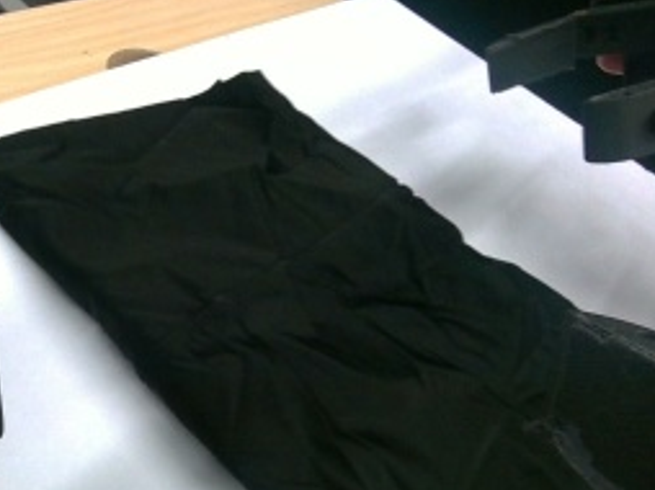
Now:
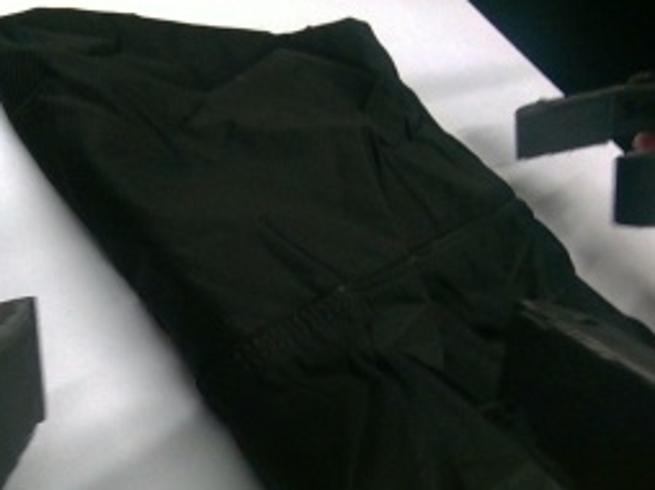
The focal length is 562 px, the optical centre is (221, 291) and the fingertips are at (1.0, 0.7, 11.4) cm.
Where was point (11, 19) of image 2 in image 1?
out of view
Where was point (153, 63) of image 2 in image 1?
[91, 152]
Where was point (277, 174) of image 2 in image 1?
[190, 215]
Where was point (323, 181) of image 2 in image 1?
[226, 213]
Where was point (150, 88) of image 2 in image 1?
[90, 174]
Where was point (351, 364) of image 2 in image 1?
[225, 346]
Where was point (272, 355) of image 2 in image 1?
[174, 350]
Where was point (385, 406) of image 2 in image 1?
[253, 370]
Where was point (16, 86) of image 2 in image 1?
out of view
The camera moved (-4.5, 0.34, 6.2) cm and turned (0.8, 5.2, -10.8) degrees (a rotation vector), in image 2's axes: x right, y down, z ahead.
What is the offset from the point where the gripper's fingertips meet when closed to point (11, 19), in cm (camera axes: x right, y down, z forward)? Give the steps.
Match in image 1: out of view, so can't triangulate
Depth by eye ≈ 15.9 cm
Right of the camera = (x - centre x) * depth / focal length = (11 - 221) * 15.9 / 562 = -5.9 cm
Down from the camera = (y - centre y) * depth / focal length = (19 - 291) * 15.9 / 562 = -7.7 cm
Offset = (right, down, depth) - fingertips = (-5.9, -7.7, 15.9) - (1.0, 0.7, 11.4) = (-6.9, -8.4, 4.5) cm
Between the fingers? no
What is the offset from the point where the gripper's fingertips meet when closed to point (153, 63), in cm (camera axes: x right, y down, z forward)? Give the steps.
Match in image 1: (91, 152)
Lens distortion: small
Corrected for the turn = (91, 152) rotated by (-0.8, -5.2, 10.8) degrees = (65, 130)
Shift in x = 65 - 153 = -88 px
Pixels from centre = 65 - 221 = -156 px
Depth = (focal length * move right - pixels from centre * move ahead) / shift = (562 * (-4.5) - (-156) * 6.2) / (-88) = (-2529 - (-967.2)) / (-88) = -1561.8 / (-88) = 17.7 cm
Right of the camera = (x - centre x) * depth / focal length = (153 - 221) * 17.7 / 562 = -2.1 cm
Down from the camera = (y - centre y) * depth / focal length = (63 - 291) * 17.7 / 562 = -7.2 cm
Offset = (right, down, depth) - fingertips = (-2.1, -7.2, 17.7) - (1.0, 0.7, 11.4) = (-3.1, -7.9, 6.3) cm
Between the fingers? no
